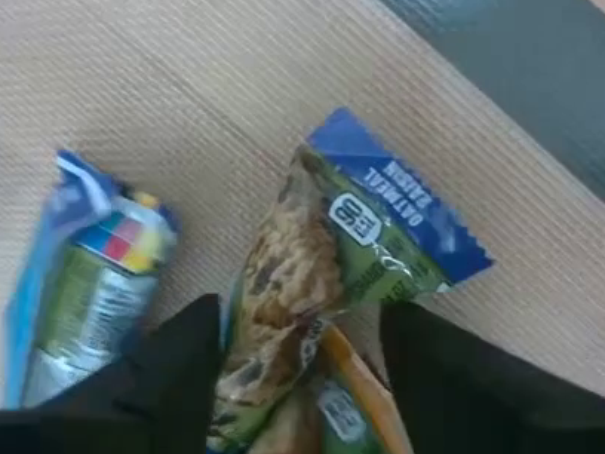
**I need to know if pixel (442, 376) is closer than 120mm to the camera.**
Yes

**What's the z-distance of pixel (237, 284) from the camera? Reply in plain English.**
Estimated at 105mm.

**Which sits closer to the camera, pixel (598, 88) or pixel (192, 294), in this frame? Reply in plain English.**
Pixel (598, 88), by the look of it.

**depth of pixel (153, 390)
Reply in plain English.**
Close to 61mm.

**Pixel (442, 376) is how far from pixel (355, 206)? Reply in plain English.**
roughly 35mm

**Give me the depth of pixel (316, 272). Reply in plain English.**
About 101mm.

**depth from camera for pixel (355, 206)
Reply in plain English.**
98mm or so.

